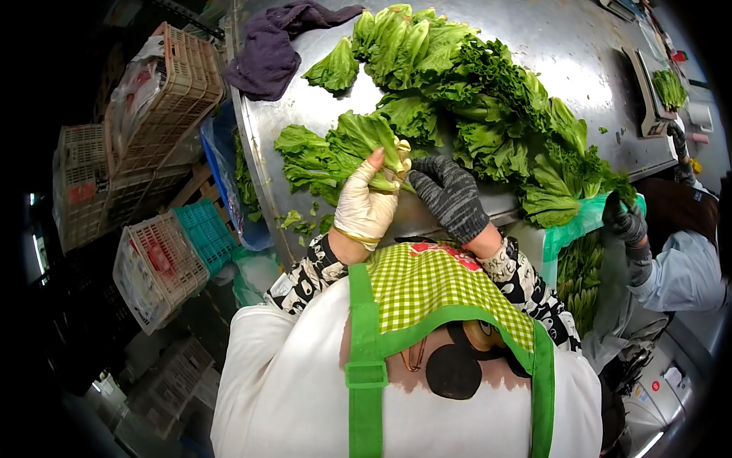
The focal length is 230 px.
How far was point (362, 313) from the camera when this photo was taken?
19.5 cm

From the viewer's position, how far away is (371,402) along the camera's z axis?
13.1 cm

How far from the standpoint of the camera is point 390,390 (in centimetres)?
14.7

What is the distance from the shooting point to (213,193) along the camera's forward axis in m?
1.094

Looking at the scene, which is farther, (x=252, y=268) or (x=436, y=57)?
(x=252, y=268)

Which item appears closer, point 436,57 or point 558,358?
point 558,358

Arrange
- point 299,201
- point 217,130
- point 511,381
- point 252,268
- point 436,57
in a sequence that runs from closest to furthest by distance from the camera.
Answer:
point 511,381 → point 436,57 → point 299,201 → point 217,130 → point 252,268

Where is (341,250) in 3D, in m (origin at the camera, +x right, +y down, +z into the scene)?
(-0.048, 0.023, 0.293)

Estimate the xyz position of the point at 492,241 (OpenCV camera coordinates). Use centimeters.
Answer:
(14.8, 1.3, 27.8)

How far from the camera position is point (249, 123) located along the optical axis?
38.3cm

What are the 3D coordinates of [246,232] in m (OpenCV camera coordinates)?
(-0.544, 0.002, 0.853)

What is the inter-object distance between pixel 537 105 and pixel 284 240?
0.493 meters

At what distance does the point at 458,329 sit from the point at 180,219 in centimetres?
127.0

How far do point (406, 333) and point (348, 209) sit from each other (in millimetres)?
162

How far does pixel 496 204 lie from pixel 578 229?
0.181 metres

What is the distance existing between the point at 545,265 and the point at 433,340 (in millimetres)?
309

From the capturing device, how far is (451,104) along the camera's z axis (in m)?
0.289

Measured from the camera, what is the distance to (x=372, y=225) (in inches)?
11.26

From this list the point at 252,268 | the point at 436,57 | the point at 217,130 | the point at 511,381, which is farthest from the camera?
the point at 252,268

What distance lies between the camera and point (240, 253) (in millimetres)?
968

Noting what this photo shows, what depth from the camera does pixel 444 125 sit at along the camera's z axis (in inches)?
15.19

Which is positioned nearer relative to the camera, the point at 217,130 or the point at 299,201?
the point at 299,201

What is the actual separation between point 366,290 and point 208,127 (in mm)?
970
